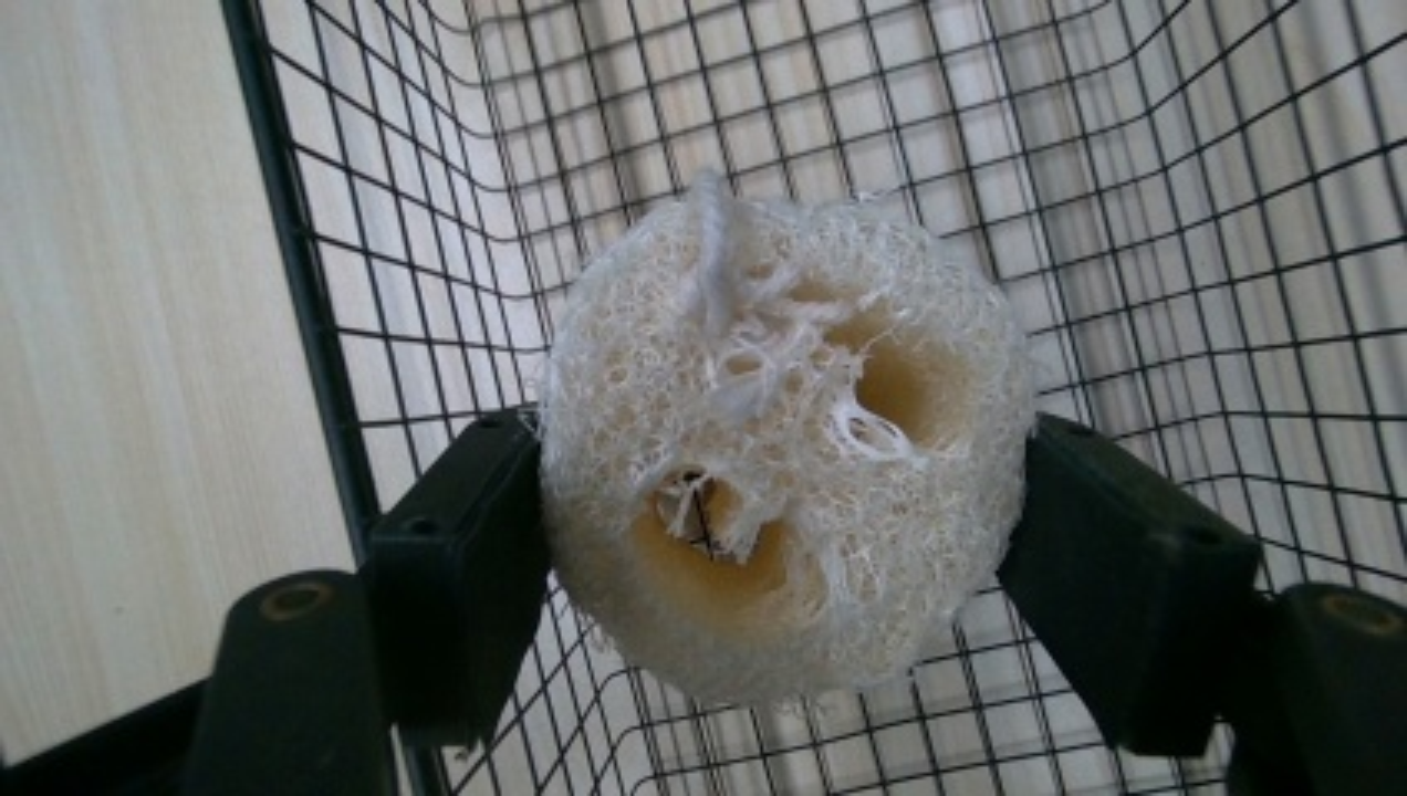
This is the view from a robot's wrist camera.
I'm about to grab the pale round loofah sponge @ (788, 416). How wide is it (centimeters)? 5.2 centimeters
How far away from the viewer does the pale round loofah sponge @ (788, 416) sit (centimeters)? 7.1 centimeters
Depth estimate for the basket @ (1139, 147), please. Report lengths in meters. 0.156 meters
